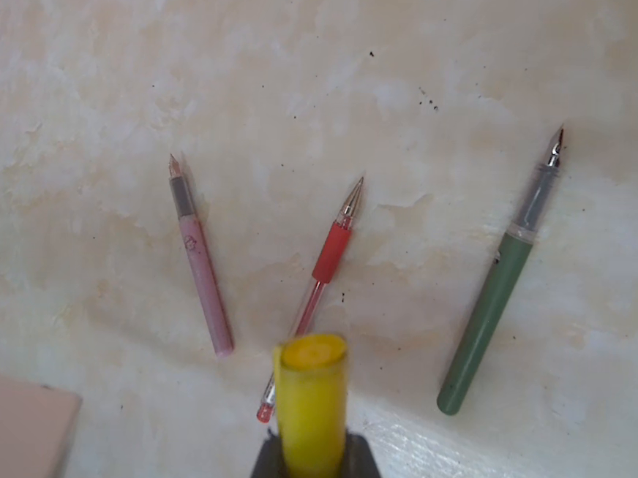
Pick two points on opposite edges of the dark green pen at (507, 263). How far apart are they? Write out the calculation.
Real size ≈ 12.0 cm
Endpoints: (441, 411), (563, 141)
Apparent size = √((563 − 441)² + (411 − 141)²) = 296 px
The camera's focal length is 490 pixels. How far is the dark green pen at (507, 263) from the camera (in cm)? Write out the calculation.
Depth = focal length × real size ÷ apparent size = 490 × 12.0 ÷ 296 = 19.9 cm
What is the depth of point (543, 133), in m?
0.21
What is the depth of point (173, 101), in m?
0.33
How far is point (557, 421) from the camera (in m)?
0.20
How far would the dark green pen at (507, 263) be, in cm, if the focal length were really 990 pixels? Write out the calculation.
Depth = focal length × real size ÷ apparent size = 990 × 12.0 ÷ 296 = 40.1 cm
